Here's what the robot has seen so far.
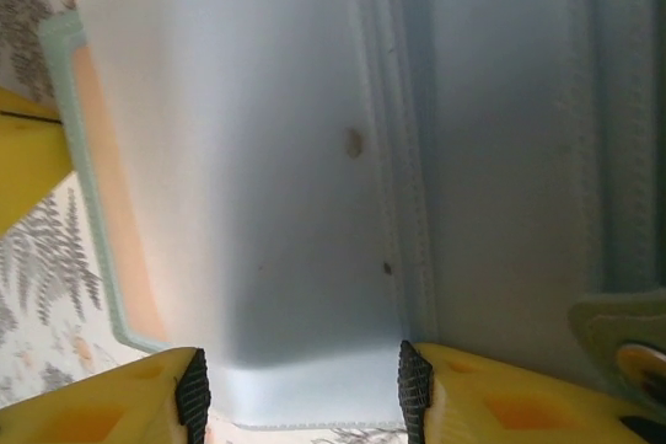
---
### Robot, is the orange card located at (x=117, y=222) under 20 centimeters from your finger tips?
Yes

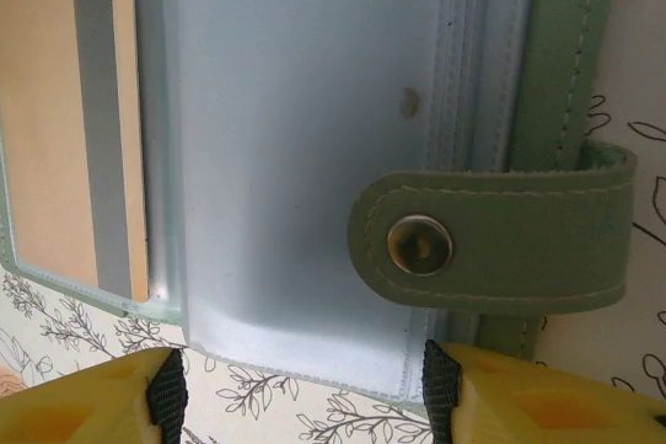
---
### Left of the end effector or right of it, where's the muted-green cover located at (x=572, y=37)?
Right

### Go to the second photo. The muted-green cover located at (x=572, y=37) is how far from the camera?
7.3 centimeters

